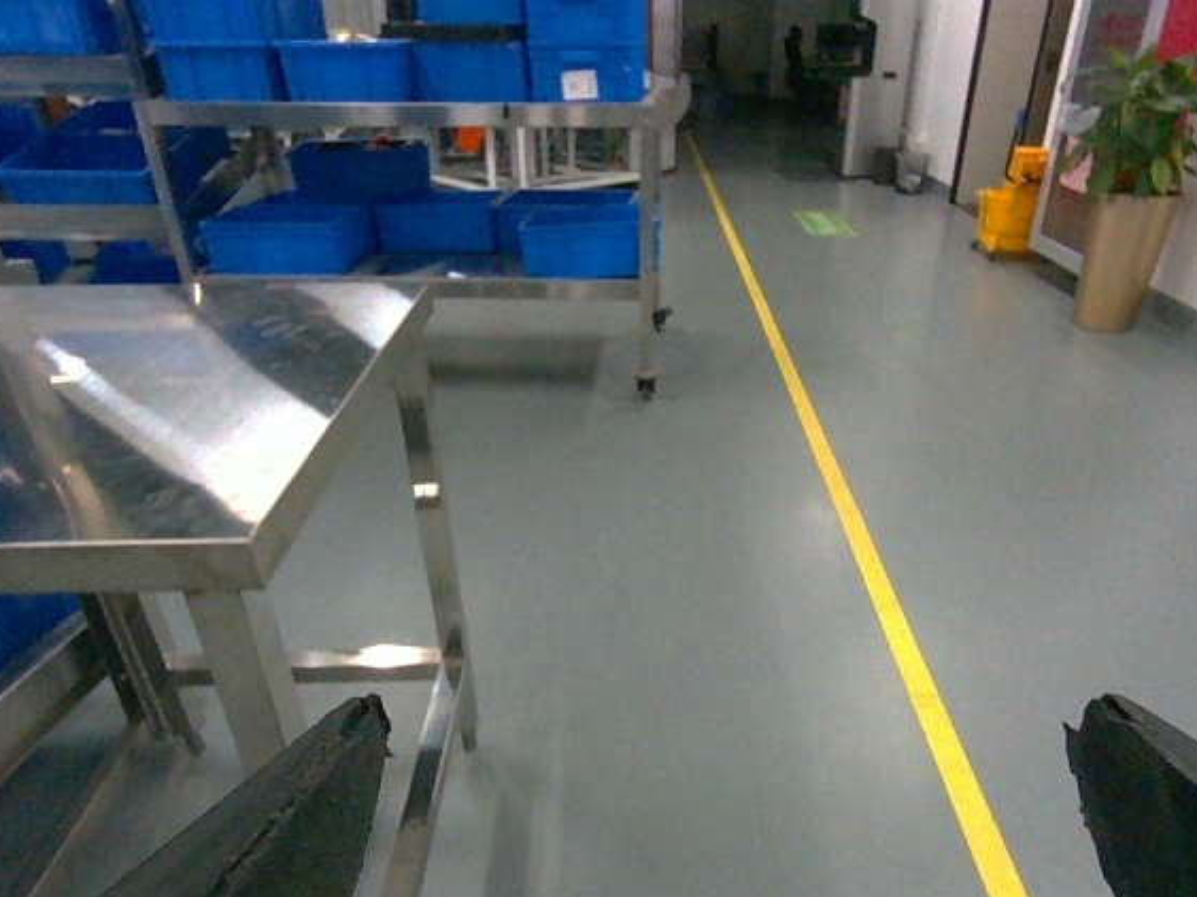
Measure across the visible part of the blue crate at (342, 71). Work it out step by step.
True span: about 35.0 cm
Opposite edges: (283, 71), (411, 71)
Span in pixels = 411 - 283 = 128 px
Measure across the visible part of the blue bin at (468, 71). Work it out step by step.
True span: about 31.9 cm
Opposite edges: (415, 71), (526, 71)
Span in pixels = 526 - 415 = 111 px
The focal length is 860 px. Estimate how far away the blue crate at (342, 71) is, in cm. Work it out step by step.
Depth = focal length * true span / span in pixels = 860 * 35.0 / 128 = 235.2 cm
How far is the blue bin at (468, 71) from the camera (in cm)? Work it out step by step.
Depth = focal length * true span / span in pixels = 860 * 31.9 / 111 = 247.2 cm
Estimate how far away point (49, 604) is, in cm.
131.4
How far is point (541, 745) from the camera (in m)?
1.44
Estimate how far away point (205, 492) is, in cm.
59.7
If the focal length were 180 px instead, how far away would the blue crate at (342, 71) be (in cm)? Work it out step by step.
Depth = focal length * true span / span in pixels = 180 * 35.0 / 128 = 49.2 cm
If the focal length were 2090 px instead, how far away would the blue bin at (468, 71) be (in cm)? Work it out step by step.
Depth = focal length * true span / span in pixels = 2090 * 31.9 / 111 = 600.6 cm
